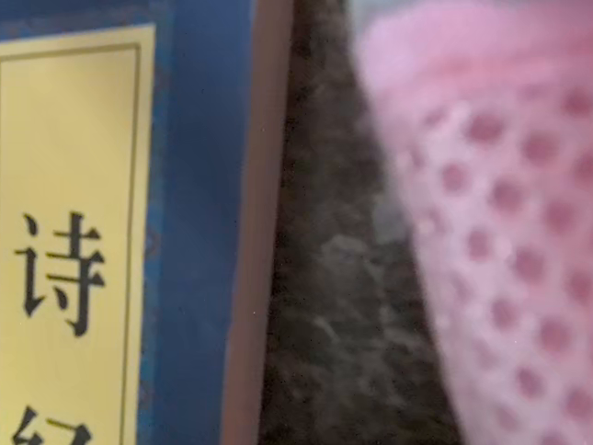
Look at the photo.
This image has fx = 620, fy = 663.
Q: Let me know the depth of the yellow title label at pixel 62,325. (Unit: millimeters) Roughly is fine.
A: Its depth is about 84 mm.
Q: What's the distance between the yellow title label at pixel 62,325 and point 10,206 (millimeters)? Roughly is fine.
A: The distance is about 19 mm.
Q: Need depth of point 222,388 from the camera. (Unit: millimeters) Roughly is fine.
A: Somewhere near 77 mm.
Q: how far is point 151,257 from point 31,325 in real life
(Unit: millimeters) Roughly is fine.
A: Just about 23 mm.
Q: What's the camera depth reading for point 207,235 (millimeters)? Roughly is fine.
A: Roughly 78 mm.
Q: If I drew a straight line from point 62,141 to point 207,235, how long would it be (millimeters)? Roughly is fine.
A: Just about 26 mm.
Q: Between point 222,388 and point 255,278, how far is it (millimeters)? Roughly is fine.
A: Roughly 14 mm in a straight line.
